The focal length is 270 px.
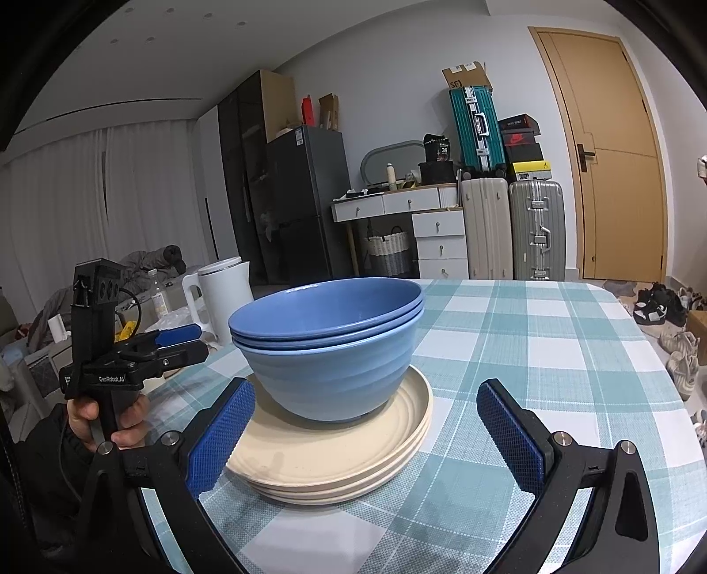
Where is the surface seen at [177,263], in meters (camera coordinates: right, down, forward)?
(-1.492, -0.319, 1.743)

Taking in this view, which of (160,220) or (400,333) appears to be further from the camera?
(160,220)

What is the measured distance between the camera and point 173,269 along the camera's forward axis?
67.94 inches

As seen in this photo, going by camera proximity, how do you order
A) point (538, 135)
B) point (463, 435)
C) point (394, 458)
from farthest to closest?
point (538, 135) → point (463, 435) → point (394, 458)

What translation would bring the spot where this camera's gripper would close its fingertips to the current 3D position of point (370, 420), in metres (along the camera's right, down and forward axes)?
(0.003, 0.084, 0.133)

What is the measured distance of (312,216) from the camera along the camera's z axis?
2.256 m

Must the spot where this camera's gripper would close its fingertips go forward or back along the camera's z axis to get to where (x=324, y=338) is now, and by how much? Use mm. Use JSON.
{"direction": "forward", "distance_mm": 44}

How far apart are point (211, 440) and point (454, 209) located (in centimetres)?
190.0

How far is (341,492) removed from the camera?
0.153 metres

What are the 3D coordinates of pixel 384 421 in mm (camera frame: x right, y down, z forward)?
(18, 120, 258)

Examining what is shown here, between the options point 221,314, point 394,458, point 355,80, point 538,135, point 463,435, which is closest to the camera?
point 394,458

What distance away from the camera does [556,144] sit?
59.36 inches

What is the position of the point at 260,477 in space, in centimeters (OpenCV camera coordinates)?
(-9.6, 15.8, 19.5)

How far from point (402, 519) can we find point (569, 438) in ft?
0.525

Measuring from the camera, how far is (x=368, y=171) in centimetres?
232.4

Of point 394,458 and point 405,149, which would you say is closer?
point 394,458

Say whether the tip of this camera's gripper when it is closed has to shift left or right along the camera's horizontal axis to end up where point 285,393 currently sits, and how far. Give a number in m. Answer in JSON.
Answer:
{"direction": "left", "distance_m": 0.066}

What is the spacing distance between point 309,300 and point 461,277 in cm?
173.3

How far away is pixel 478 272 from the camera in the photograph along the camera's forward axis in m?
1.791

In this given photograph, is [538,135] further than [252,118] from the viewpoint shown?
No

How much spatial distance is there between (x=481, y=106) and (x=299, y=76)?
2183mm

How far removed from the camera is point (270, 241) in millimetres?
2779

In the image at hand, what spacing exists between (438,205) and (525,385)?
172.2 centimetres

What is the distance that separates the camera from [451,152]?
1789 millimetres

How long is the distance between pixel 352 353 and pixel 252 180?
307.5 cm

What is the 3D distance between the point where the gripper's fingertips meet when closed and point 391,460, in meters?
0.085

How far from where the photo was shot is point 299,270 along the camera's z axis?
8.494 ft
